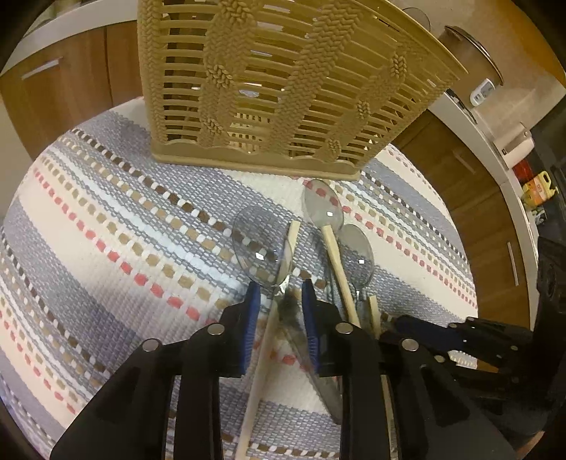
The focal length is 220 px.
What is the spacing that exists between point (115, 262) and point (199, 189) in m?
0.077

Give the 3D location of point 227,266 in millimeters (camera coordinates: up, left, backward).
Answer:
(-20, 34, -132)

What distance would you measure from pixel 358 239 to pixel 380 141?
81mm

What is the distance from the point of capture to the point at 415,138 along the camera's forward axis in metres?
0.374

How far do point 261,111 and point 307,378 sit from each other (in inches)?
6.64

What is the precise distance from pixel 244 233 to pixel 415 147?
457 mm

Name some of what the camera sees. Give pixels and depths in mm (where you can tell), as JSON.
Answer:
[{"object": "timer", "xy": [481, 92]}, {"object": "chopstick", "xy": [263, 347], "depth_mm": 120}, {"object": "striped woven mat", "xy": [105, 219], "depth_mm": 112}, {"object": "tan slatted utensil basket", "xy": [276, 81], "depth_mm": 92}]

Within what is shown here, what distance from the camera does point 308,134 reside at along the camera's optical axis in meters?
0.132

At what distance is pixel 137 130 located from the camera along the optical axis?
0.141 metres

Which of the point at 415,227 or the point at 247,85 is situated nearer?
the point at 247,85

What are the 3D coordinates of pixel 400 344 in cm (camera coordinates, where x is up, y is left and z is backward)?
(-4.0, -4.3, -6.3)

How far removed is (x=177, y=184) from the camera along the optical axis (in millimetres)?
138

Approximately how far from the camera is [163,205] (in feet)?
0.429

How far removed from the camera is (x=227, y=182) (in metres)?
0.152

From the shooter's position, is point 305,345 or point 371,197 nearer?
point 305,345

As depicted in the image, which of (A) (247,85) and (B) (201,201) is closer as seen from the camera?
(A) (247,85)

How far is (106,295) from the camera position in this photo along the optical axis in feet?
0.322

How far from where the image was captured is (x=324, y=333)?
0.251 ft
